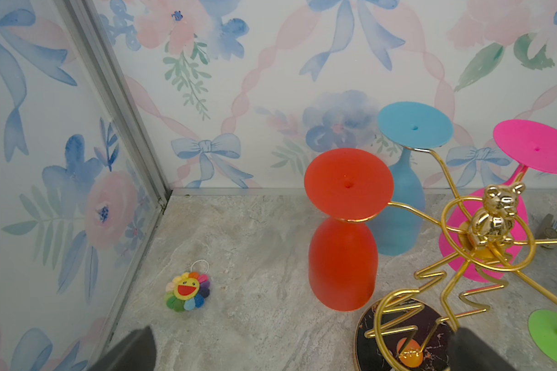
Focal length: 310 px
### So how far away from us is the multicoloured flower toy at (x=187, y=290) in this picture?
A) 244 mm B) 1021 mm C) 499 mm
C)

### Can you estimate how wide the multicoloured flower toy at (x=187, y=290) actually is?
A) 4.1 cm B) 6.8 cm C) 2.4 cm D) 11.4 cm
B)

